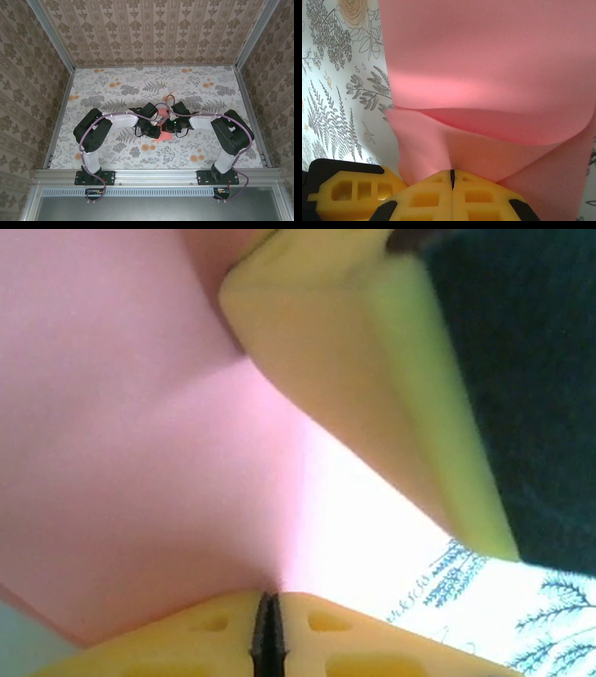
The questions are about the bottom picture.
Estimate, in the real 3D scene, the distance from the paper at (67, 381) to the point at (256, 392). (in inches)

1 in.

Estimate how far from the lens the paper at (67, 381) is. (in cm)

7 cm.

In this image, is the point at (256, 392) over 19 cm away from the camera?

No.

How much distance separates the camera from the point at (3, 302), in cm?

6 cm.

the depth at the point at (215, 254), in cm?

7 cm.

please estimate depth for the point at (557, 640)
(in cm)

15 cm.

